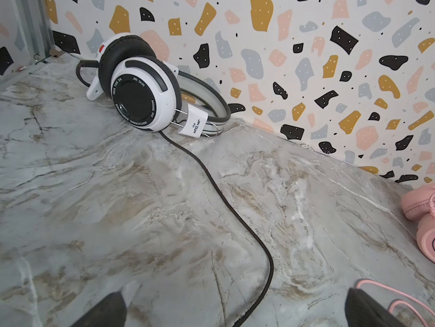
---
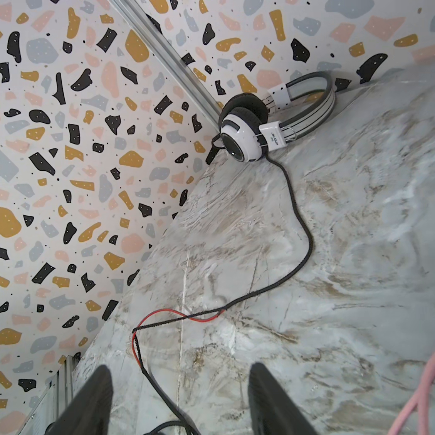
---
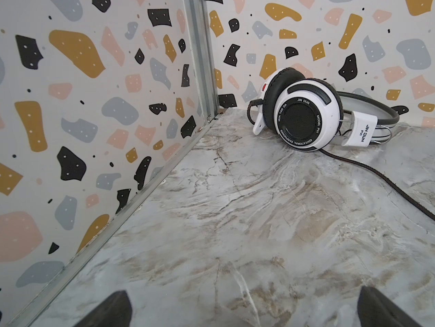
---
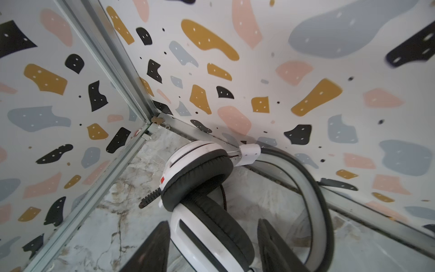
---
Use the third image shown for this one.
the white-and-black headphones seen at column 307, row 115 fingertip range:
11 in
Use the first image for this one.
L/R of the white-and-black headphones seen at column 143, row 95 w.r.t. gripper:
left
